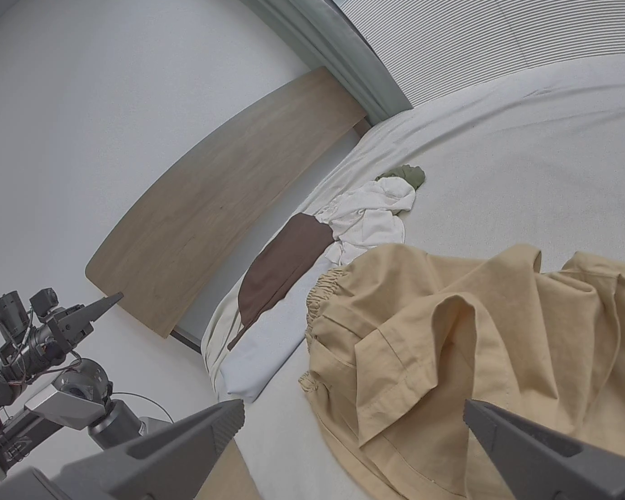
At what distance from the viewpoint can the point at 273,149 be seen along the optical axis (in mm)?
1026

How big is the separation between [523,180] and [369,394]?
13.93 inches

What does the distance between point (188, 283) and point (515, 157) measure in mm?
995

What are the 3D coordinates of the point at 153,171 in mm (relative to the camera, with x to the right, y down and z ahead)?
(-626, -319, 837)

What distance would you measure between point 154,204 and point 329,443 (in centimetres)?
93.2

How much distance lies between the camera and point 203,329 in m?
0.890

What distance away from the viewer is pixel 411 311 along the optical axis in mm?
168

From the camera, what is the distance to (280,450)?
9.26 inches

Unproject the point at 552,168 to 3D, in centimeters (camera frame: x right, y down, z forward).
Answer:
(33.1, -13.5, 22.4)

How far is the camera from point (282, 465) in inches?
8.47

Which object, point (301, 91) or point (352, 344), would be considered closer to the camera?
point (352, 344)

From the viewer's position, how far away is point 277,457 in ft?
0.751

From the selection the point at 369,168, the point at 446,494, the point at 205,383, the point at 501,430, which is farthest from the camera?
the point at 205,383

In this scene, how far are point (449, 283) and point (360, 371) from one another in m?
0.124

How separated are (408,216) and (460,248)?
14.7 cm

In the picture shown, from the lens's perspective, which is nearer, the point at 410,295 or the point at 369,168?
the point at 410,295

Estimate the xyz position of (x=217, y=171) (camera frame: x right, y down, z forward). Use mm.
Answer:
(-381, -316, 915)

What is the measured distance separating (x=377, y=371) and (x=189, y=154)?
1.010 meters

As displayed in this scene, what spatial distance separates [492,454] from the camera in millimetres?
46

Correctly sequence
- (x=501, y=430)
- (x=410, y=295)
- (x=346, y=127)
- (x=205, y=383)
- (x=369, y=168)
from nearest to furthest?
(x=501, y=430), (x=410, y=295), (x=369, y=168), (x=205, y=383), (x=346, y=127)

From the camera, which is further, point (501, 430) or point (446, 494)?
point (446, 494)

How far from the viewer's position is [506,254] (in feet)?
0.467

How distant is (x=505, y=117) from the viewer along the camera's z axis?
399 millimetres
